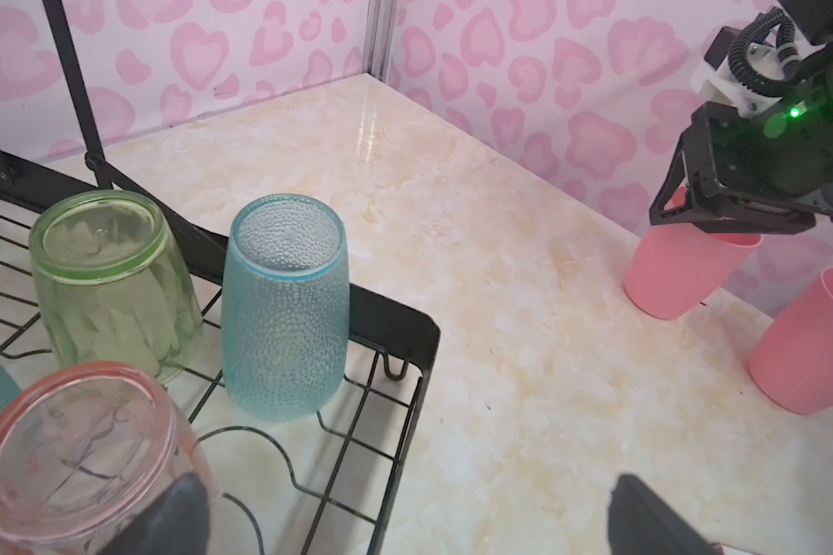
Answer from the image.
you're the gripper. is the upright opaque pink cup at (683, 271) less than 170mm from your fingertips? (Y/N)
N

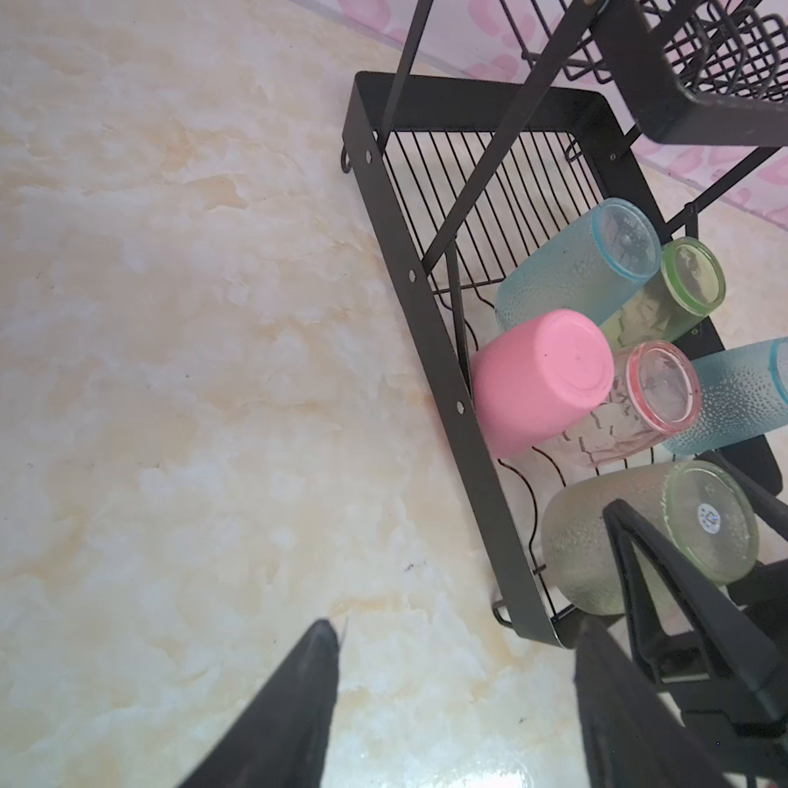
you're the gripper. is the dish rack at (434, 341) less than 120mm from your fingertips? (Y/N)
N

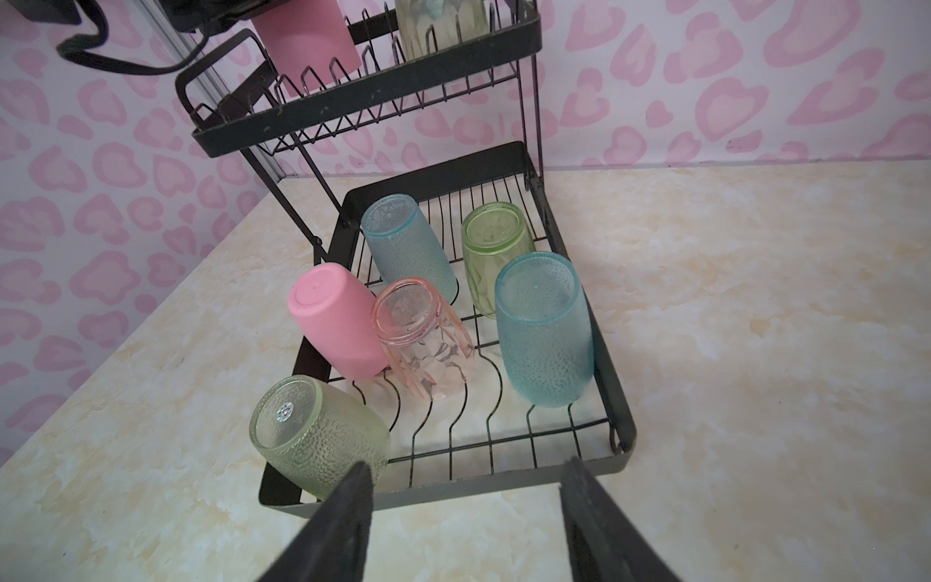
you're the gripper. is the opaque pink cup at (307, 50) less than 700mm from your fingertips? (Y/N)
Y

